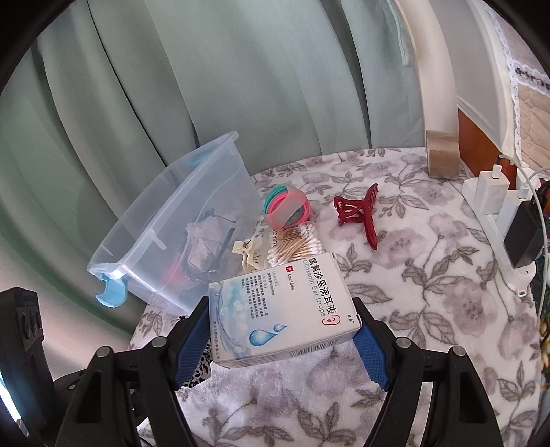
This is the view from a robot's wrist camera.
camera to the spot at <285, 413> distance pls ~16.1cm.
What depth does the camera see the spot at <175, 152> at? ~45.1cm.
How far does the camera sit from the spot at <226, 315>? ~10.1cm.
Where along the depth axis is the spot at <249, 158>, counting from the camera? ~49.6cm.
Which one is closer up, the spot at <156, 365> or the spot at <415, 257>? The spot at <156, 365>.
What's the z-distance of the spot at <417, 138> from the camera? ~35.3cm.
